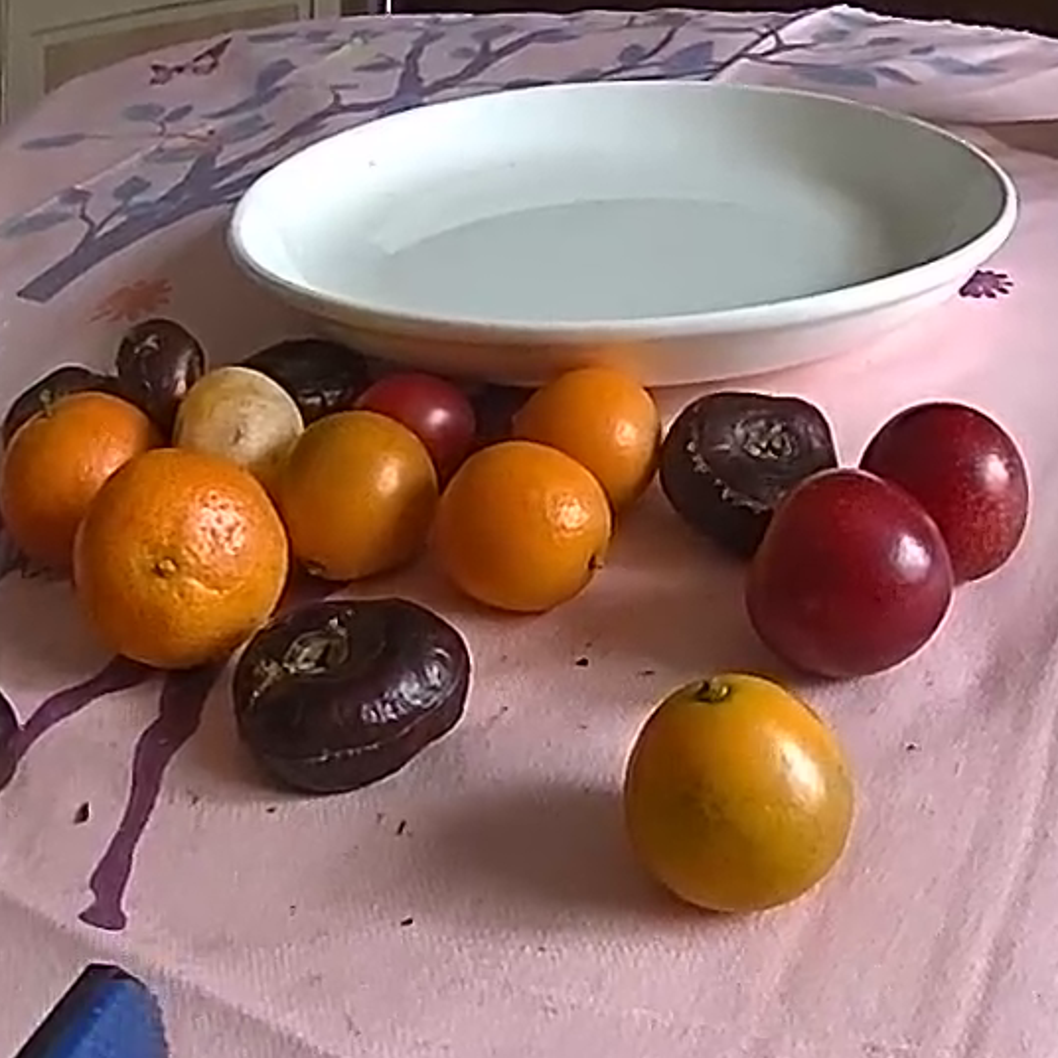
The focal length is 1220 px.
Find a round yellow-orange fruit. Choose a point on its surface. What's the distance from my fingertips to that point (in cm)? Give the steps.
Where the fingertips would meet: pixel (672, 967), depth ≈ 12.9 cm
Round yellow-orange fruit: pixel (739, 792), depth ≈ 18.3 cm
Ahead = object depth - fingertip depth = 18.3 - 12.9 = 5.4 cm
Right of the fingertips ≈ 1.1 cm
Down from the fingertips ≈ -1.2 cm
Distance = √(ahead² + right² + down²) = √(5.4² + 1.1² + (-1.2)²) = 5.6 cm
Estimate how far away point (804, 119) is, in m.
0.458
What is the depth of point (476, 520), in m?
0.251
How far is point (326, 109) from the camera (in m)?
0.571
